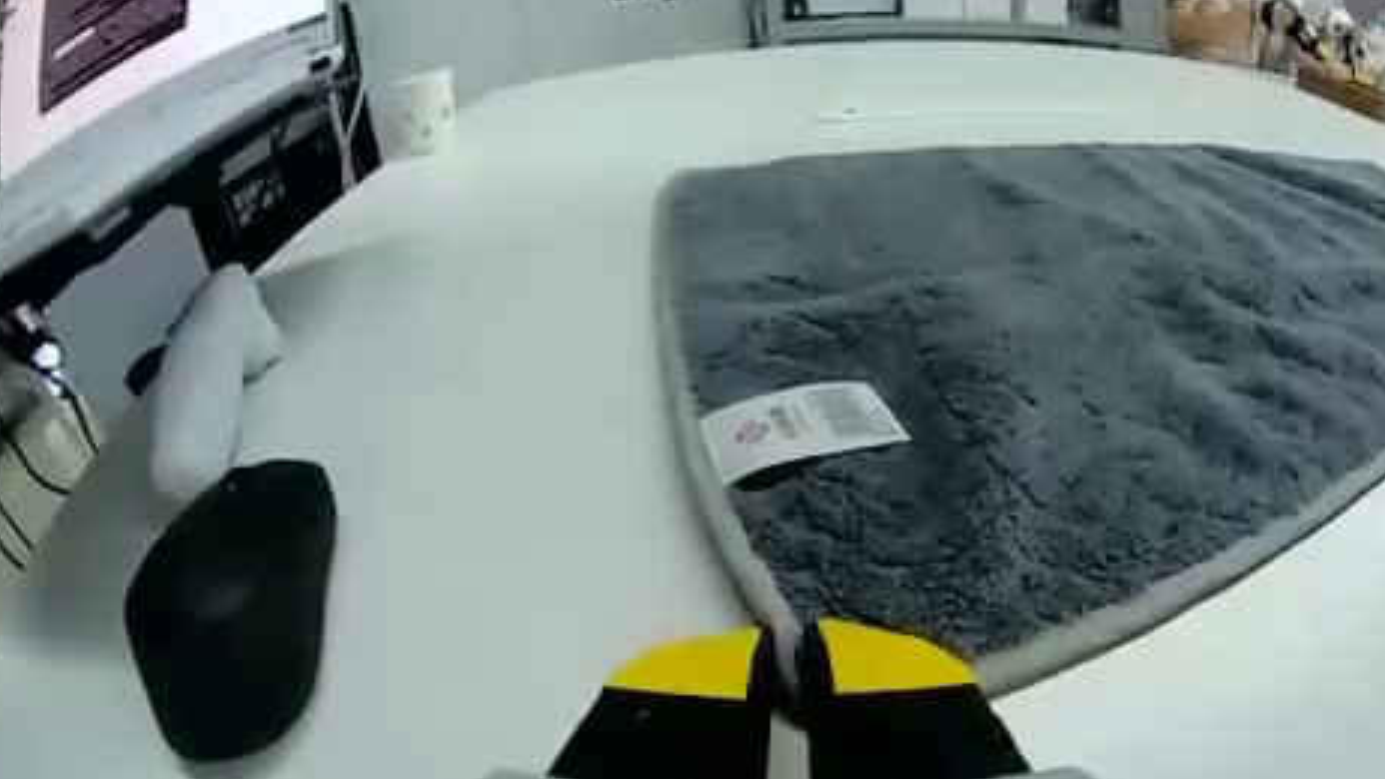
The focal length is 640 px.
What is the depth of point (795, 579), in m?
0.125
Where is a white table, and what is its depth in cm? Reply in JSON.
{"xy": [532, 379], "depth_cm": 20.7}
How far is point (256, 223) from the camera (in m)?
1.562
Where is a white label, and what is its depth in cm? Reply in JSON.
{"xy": [801, 429], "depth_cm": 16.6}
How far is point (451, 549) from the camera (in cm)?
14.4
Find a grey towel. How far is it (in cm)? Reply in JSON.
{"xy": [1131, 364], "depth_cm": 18.0}
